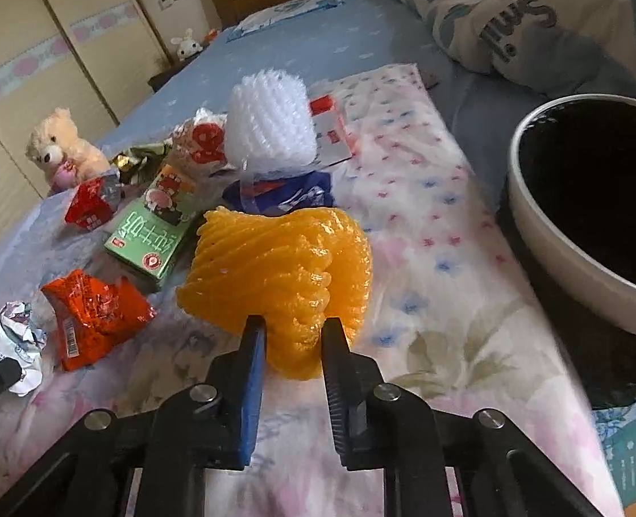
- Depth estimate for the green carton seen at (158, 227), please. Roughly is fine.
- Roughly 235 millimetres
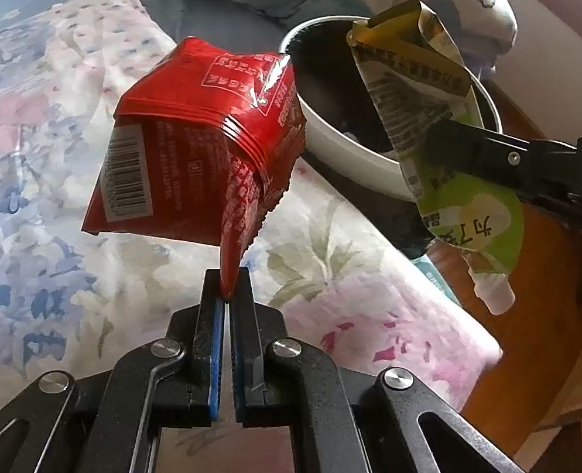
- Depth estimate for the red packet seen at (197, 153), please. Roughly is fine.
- Roughly 92 millimetres
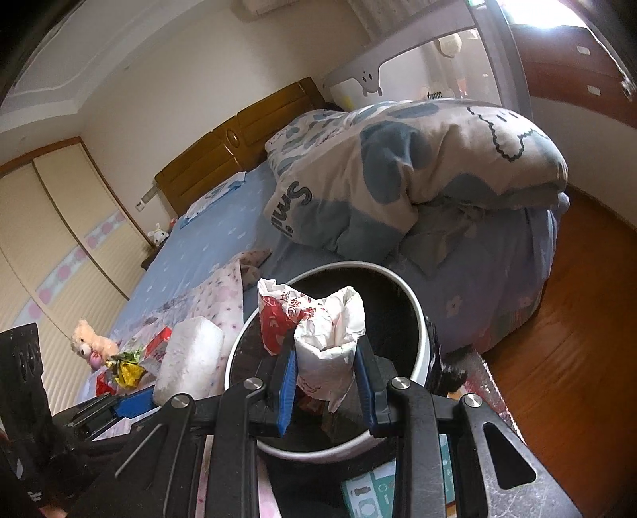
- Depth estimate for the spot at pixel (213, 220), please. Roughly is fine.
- Roughly 1322 millimetres
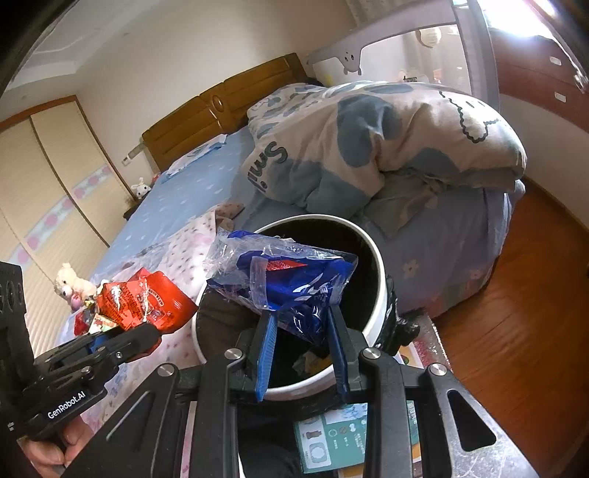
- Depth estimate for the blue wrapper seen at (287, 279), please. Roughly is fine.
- Roughly 114 millimetres
